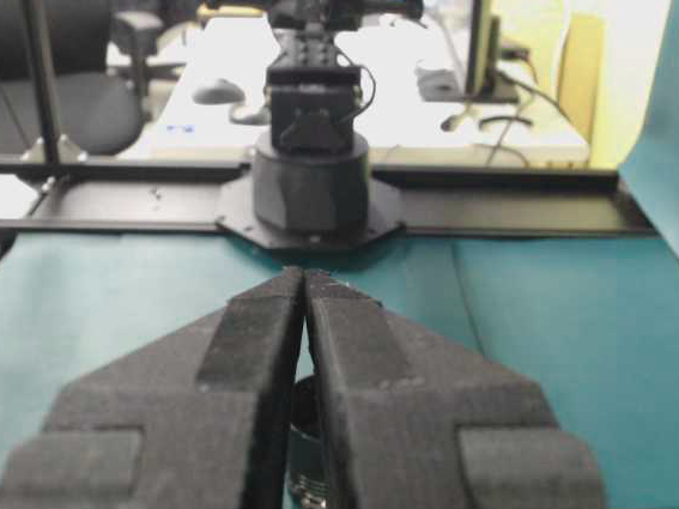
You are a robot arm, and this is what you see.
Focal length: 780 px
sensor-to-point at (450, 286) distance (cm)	58.6
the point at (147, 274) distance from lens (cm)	58.1
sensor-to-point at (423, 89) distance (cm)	119.5
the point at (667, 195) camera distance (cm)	66.9
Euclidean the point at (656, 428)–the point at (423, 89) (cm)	82.3
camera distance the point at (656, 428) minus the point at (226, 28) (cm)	-105.2
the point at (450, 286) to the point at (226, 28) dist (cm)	107.0
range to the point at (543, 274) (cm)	60.9
